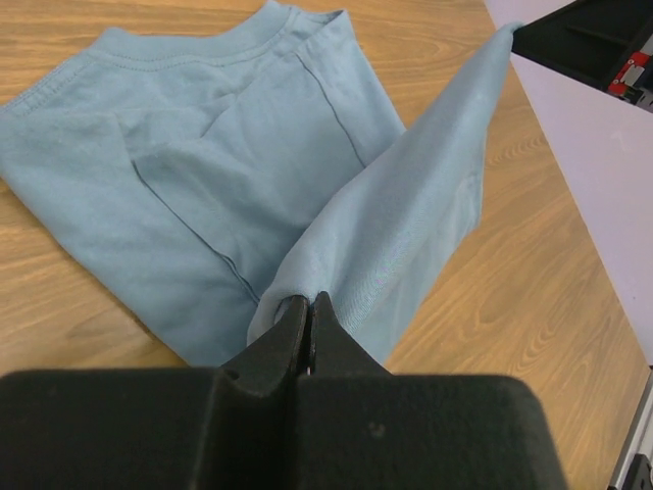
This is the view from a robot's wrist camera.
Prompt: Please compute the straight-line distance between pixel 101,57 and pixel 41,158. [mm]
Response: 80 mm

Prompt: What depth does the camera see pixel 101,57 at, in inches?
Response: 9.7 in

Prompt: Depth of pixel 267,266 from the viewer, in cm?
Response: 27.6 cm

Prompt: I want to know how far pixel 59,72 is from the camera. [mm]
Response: 230 mm

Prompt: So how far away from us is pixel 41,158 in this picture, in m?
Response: 0.212 m

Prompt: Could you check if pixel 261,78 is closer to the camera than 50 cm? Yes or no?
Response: yes

